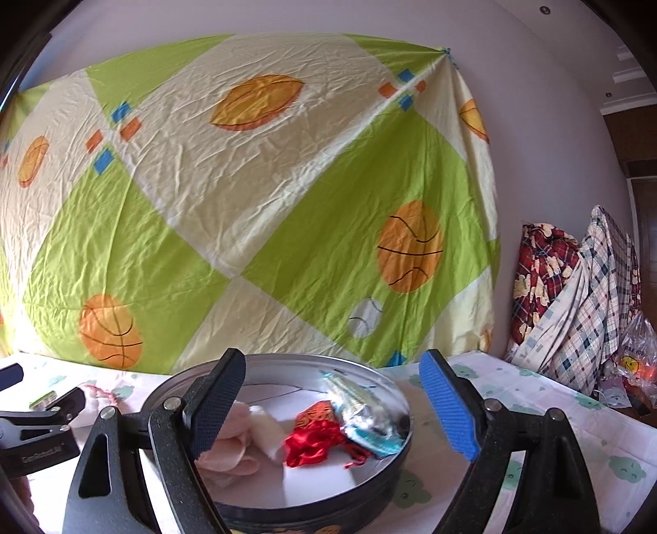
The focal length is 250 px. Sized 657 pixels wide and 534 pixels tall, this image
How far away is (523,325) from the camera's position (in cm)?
48.8

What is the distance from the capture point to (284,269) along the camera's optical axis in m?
0.388

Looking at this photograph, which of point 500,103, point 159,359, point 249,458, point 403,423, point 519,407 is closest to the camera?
point 249,458

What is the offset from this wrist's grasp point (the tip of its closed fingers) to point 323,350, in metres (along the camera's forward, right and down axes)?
(0.290, -0.015, 0.079)

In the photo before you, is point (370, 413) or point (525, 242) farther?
point (525, 242)

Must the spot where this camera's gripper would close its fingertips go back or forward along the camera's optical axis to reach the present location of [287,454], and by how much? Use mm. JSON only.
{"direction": "forward", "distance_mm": 40}

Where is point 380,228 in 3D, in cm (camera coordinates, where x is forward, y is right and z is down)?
(41.8, 8.3, -9.3)

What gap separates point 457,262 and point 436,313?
4.22 inches

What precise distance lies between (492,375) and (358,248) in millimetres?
332

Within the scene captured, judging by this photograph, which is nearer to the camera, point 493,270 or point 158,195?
point 158,195

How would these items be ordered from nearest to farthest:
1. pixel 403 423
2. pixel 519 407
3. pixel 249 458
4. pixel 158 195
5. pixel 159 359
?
pixel 249 458
pixel 403 423
pixel 519 407
pixel 158 195
pixel 159 359

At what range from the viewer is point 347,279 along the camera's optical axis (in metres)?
0.417

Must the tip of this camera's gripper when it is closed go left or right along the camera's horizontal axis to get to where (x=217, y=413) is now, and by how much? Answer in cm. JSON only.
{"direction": "left", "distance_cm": 4.4}

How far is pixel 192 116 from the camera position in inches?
11.61

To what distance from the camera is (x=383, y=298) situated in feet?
1.397

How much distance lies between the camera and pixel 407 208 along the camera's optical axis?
1.367 ft

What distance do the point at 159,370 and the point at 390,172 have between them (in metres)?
0.547

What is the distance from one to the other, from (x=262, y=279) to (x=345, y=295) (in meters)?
0.139

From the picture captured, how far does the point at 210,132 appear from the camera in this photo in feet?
1.012

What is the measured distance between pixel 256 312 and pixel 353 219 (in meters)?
0.219

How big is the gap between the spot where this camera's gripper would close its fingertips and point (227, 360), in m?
0.055

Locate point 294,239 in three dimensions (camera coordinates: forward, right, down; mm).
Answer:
(379, -56, -66)

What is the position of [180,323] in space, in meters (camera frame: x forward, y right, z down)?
(0.347, -0.240, 0.065)

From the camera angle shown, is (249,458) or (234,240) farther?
(234,240)

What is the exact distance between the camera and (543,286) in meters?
0.455

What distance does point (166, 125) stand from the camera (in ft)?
0.932

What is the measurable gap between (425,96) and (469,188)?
0.731 ft
